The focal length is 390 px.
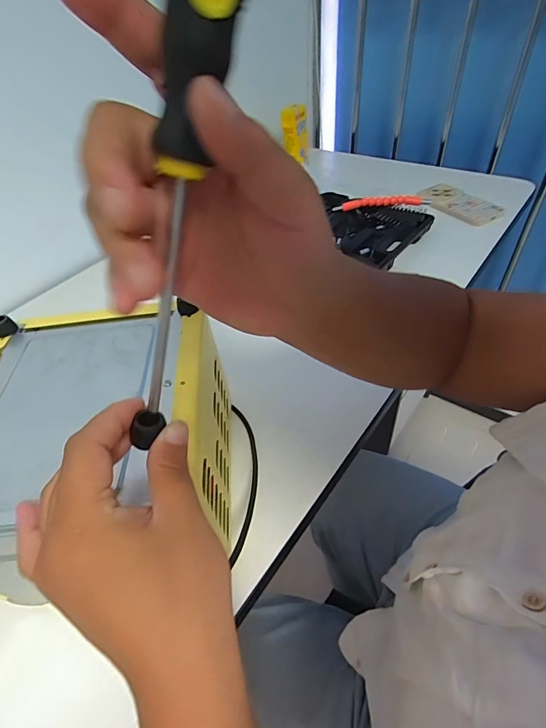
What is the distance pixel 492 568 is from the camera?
0.234 meters

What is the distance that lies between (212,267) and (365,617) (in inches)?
16.09

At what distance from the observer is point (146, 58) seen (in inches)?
5.02

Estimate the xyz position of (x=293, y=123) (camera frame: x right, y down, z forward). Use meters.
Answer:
(0.051, -0.604, 0.969)

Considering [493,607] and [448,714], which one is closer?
[448,714]

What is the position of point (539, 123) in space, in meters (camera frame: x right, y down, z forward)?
(0.580, -0.524, 0.843)

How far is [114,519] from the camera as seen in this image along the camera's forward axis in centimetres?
15.1

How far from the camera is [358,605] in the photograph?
57.0cm

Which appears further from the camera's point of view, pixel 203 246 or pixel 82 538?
pixel 203 246

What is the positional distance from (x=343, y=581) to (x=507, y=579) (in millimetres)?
418

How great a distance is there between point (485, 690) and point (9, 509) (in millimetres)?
270

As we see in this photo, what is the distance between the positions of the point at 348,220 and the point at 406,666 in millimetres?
682

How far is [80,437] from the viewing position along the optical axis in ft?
0.543

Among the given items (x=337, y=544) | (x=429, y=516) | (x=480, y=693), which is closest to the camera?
(x=480, y=693)

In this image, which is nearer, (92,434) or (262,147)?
(262,147)

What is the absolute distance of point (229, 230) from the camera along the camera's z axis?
157mm

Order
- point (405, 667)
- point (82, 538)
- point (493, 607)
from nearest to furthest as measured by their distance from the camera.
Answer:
1. point (82, 538)
2. point (493, 607)
3. point (405, 667)

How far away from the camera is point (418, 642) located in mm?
246

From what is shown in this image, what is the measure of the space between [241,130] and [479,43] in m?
1.040

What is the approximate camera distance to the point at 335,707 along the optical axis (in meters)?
0.385

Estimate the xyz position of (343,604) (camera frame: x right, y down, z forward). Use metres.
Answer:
(0.107, 0.364, 0.585)

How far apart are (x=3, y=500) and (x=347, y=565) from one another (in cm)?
49.7

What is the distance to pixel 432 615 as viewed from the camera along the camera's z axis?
0.810 ft
